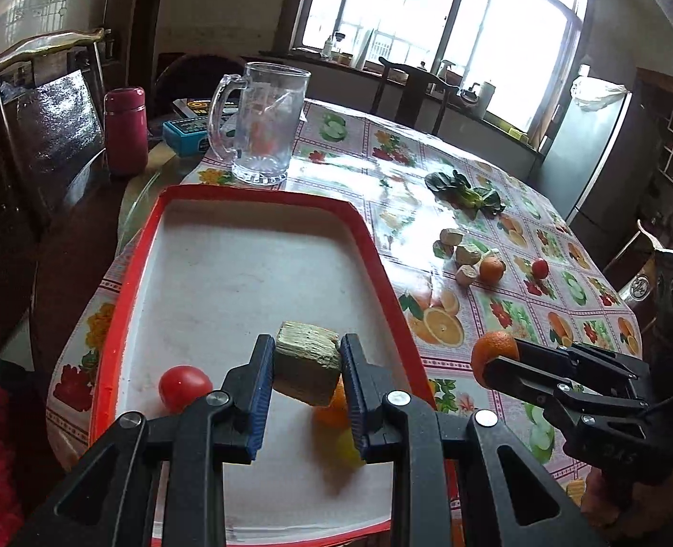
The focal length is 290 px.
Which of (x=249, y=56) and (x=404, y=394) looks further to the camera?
(x=249, y=56)

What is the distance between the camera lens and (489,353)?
14.8 centimetres

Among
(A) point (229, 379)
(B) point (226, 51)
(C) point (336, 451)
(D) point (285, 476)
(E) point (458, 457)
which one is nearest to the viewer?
(E) point (458, 457)

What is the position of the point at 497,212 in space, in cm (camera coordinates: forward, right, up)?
(51.6, 32.4, 11.9)

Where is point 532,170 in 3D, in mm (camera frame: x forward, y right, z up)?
(1610, 1376, 690)

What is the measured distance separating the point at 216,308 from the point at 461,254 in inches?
11.39

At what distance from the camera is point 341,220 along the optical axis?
1.056 ft

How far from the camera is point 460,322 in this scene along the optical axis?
0.927 ft

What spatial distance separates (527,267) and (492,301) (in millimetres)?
180

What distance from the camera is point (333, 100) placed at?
1.446 m

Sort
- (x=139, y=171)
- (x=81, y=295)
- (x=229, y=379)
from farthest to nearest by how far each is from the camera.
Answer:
(x=139, y=171), (x=81, y=295), (x=229, y=379)

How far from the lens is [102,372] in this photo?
120 millimetres

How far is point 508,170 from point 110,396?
84.39 inches

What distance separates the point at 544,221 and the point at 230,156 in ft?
2.238

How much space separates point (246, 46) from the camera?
1.234 meters

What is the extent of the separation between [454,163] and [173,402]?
25.50 inches

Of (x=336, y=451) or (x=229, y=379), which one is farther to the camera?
(x=336, y=451)

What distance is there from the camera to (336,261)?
0.289 metres

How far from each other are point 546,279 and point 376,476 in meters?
0.455

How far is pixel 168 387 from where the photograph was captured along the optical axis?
13.4 cm

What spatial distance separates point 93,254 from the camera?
0.235 m

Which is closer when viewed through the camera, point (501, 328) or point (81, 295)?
point (81, 295)

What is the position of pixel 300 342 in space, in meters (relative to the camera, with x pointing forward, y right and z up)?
(0.118, -0.014, -0.028)
